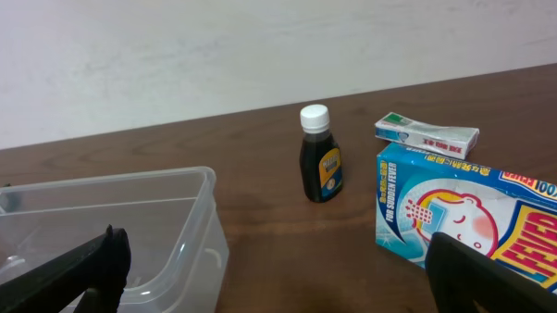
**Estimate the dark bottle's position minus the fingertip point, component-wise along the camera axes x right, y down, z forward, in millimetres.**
47, -19, 230

